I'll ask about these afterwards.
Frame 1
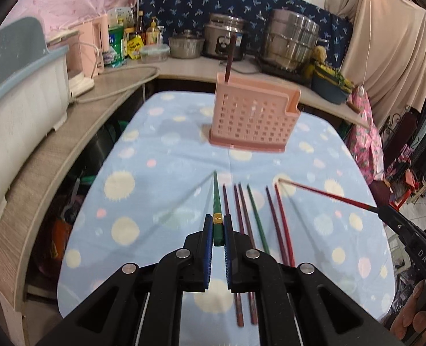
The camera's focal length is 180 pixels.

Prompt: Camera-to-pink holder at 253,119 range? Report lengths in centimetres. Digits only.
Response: 33.4

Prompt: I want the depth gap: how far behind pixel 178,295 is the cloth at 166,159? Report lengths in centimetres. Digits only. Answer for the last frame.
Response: 29.3

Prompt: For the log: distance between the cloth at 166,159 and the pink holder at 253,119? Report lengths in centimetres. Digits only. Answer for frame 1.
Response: 19.2

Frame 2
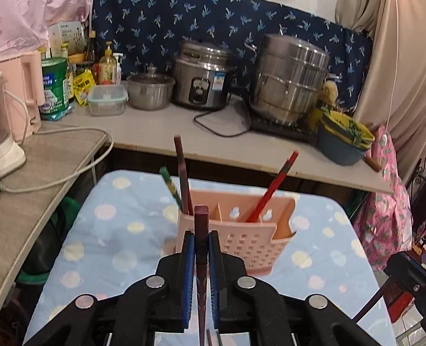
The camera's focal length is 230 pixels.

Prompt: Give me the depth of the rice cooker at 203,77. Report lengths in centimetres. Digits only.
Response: 80.3

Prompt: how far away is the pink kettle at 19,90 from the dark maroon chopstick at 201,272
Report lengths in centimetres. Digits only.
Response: 63.6

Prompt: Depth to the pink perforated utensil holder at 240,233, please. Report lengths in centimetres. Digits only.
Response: 31.1

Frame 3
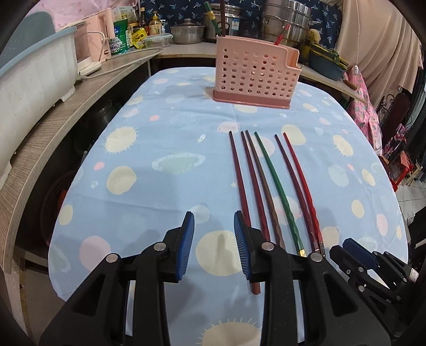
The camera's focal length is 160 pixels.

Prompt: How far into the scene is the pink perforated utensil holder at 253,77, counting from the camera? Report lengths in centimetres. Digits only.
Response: 28.5

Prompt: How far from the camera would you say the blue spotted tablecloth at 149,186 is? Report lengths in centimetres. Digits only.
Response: 20.1

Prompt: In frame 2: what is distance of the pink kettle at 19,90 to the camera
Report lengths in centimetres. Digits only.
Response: 41.6

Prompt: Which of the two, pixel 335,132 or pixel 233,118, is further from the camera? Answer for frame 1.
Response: pixel 335,132

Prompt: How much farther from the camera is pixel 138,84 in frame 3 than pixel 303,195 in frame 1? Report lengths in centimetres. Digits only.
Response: 23.4

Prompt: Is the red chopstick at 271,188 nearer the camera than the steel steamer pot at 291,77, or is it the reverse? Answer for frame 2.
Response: red chopstick

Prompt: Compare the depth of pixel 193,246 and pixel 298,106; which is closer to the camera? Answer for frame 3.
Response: pixel 193,246

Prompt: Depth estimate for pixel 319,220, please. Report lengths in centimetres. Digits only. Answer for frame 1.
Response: 28.6

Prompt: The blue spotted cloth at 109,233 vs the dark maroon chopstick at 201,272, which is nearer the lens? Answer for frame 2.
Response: dark maroon chopstick

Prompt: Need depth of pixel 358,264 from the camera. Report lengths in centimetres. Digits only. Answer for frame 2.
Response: 43.9

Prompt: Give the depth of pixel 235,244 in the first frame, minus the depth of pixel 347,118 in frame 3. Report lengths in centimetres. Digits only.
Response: -29.1

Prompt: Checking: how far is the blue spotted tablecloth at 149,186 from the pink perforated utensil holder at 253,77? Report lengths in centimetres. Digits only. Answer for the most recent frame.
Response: 27.9

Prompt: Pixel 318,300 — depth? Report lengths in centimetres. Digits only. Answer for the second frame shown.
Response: 6.3

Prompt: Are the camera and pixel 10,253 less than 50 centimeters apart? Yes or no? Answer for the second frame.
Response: yes

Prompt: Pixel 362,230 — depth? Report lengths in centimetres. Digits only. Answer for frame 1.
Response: 27.1

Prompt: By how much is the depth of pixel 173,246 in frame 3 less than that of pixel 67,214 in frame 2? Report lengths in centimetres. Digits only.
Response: 56.1

